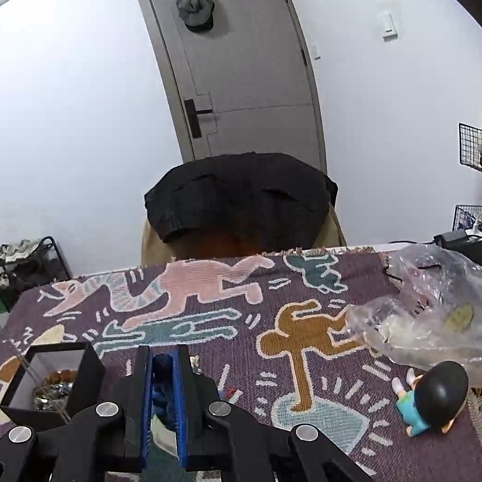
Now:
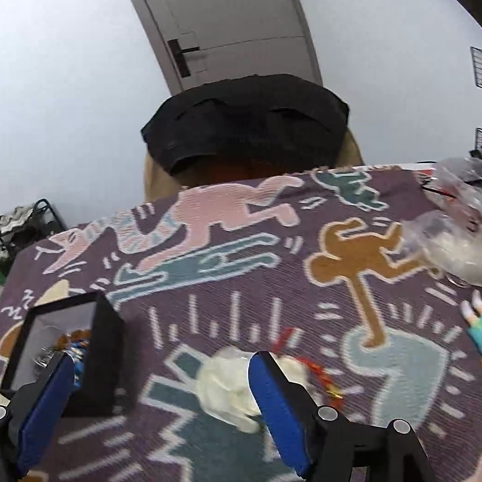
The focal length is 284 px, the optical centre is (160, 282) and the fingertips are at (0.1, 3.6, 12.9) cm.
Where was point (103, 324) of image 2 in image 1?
[87, 367]
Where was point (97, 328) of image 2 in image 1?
[82, 370]
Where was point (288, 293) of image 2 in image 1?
[237, 362]
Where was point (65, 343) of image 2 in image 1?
[55, 378]
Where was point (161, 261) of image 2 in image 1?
[143, 322]
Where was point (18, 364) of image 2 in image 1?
[16, 389]
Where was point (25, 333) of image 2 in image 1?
[25, 365]
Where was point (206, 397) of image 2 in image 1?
[157, 432]
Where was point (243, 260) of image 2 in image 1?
[207, 330]
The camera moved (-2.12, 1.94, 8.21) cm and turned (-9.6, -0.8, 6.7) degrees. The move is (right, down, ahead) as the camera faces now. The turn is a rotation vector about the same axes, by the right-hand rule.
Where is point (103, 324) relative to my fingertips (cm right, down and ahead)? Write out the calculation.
Same point in image 1: (87, 367)
Lens distortion: small
Corrected for the turn = (87, 367) rotated by (9.6, 0.8, -6.7) degrees = (101, 324)
Shift in x = 101 − 103 = -2 px, too small to triangulate
Estimated depth ≈ 27.3 cm
Right of the camera = (x − centre x) × depth ÷ focal length = (103 − 160) × 27.3 ÷ 284 = -5.5 cm
Down from the camera = (y − centre y) × depth ÷ focal length = (324 − 282) × 27.3 ÷ 284 = 4.0 cm
From the fingertips = (right, down, depth) − fingertips = (-5.5, 4.0, 27.3) − (0.1, 3.6, 12.9) = (-5.6, 0.4, 14.4) cm
Between the fingers? no
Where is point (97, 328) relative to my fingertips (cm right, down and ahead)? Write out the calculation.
Same point in image 1: (82, 370)
Lens distortion: small
Corrected for the turn = (82, 370) rotated by (9.6, 0.8, -6.7) degrees = (97, 328)
Shift in x = 97 − 97 = 0 px, too small to triangulate
Estimated depth ≈ 26.0 cm
Right of the camera ≈ -5.9 cm
Down from the camera ≈ 4.4 cm
From the fingertips = (right, down, depth) − fingertips = (-5.9, 4.4, 26.0) − (0.1, 3.6, 12.9) = (-6.0, 0.8, 13.1) cm
Between the fingers? no
